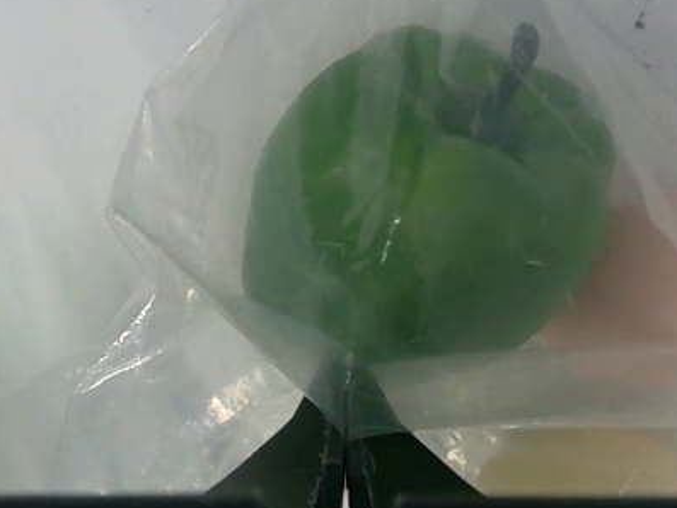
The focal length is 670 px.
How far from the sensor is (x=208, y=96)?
0.794 ft

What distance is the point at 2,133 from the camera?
11.15 inches

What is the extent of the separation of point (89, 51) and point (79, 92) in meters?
0.016

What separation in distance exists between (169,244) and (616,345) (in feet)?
0.513

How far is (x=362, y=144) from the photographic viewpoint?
0.146 metres

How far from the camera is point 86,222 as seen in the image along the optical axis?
0.881 ft

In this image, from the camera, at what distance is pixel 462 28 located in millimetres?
202

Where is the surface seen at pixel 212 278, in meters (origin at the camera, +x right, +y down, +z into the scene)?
(-0.045, 0.009, 0.239)

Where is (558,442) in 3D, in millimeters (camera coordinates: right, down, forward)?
(65, 56, 193)

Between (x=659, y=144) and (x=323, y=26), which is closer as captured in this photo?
(x=659, y=144)

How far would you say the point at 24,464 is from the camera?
291 millimetres

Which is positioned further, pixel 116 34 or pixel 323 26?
pixel 116 34

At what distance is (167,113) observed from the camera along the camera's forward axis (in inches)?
9.80

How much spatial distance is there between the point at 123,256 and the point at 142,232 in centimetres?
1.9

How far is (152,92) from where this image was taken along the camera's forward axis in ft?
0.819

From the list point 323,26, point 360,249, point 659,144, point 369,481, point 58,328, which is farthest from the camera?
point 58,328

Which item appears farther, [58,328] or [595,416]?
[58,328]

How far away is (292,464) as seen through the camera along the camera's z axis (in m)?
0.089

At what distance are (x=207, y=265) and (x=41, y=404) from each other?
0.111 meters

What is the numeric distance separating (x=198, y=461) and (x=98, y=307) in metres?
0.074

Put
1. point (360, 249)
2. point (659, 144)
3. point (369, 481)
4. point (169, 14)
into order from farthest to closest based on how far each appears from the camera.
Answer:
point (169, 14) > point (659, 144) > point (360, 249) > point (369, 481)

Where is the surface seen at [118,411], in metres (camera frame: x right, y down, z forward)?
(-0.089, 0.064, 0.269)

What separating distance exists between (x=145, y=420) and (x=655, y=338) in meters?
0.189
